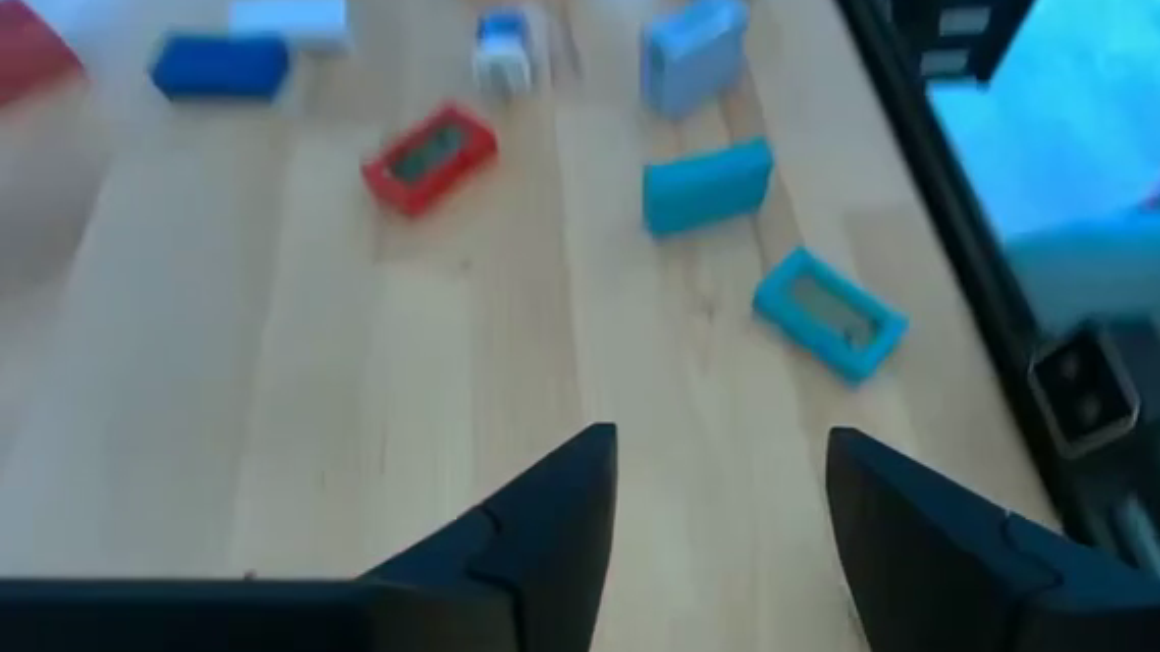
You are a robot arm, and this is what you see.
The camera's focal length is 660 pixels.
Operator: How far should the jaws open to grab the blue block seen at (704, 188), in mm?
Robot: 34mm or so.
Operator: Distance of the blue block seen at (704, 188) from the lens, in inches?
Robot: The blue block seen at (704, 188) sits about 12.4in away.
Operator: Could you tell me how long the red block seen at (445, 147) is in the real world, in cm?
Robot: That's around 6.6cm.
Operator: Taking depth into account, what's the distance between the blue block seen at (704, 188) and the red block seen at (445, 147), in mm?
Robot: My estimate is 137mm.
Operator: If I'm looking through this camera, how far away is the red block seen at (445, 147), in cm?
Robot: I'd say 34.0cm.
